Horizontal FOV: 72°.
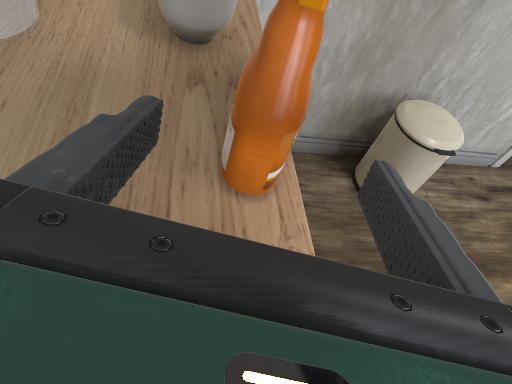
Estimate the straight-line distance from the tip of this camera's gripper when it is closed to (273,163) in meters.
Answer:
0.071

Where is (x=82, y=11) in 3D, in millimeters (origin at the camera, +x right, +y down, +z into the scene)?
(-191, -198, 388)

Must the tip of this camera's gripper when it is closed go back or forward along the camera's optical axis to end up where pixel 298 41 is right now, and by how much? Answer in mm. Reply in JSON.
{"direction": "forward", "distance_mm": 19}

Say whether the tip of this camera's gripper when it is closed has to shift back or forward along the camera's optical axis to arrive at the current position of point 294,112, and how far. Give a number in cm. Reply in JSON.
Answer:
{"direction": "forward", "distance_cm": 4.0}

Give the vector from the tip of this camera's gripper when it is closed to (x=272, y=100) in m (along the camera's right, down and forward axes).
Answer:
(0.005, -0.035, 0.034)

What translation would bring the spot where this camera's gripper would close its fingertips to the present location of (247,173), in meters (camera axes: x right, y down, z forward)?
(-0.011, 0.008, 0.080)

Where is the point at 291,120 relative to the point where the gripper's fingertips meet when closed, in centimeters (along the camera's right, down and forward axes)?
(1.8, -2.4, 4.2)

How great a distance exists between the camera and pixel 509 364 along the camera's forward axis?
0.066 m

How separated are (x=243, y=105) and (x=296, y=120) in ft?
0.117

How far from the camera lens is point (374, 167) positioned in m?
0.179

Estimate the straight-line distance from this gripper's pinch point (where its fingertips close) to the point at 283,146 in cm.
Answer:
6.1

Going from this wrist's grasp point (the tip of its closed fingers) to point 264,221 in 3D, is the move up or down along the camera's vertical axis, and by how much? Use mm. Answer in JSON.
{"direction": "down", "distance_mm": 45}

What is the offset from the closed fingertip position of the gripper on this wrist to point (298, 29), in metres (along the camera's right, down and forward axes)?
(0.019, -0.071, 0.016)

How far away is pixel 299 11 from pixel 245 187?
5.17 inches

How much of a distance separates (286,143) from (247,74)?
5.2 cm

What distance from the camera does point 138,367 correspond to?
46 millimetres

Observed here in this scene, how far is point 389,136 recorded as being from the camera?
1.249 m

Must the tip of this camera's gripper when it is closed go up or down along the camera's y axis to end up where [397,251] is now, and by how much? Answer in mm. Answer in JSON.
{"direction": "down", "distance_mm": 45}

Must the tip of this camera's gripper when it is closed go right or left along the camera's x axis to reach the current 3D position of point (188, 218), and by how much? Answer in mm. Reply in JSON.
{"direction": "left", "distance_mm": 56}

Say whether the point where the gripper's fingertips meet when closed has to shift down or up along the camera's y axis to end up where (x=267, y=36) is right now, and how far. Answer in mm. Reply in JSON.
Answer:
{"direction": "up", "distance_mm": 71}
